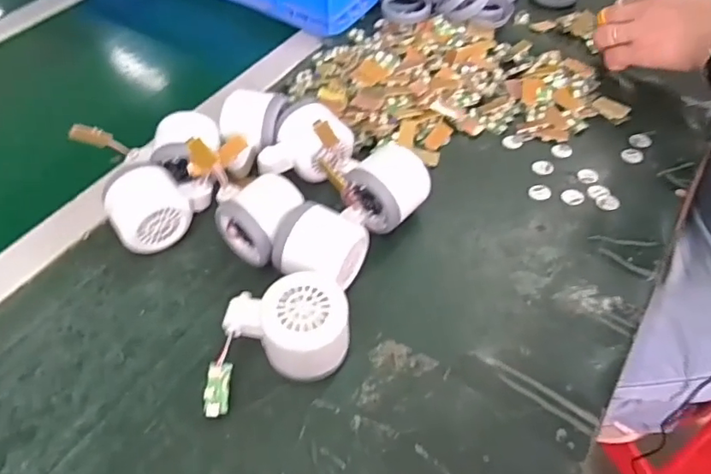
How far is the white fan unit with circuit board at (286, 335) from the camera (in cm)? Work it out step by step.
Opposite edges: (207, 369), (349, 318)
Real span ≈ 10.3 cm
Apparent span = sqrt((349 - 207)^2 + (369 - 318)^2) = 151 px
Focal length ≈ 550 px
Distance = focal length * real span / apparent span = 550 * 10.3 / 151 = 37.5 cm
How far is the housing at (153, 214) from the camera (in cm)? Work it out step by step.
Opposite edges: (121, 170), (171, 246)
Real span ≈ 7.6 cm
Apparent span = sqrt((171 - 121)^2 + (246 - 170)^2) = 91 px
Distance = focal length * real span / apparent span = 550 * 7.6 / 91 = 45.9 cm
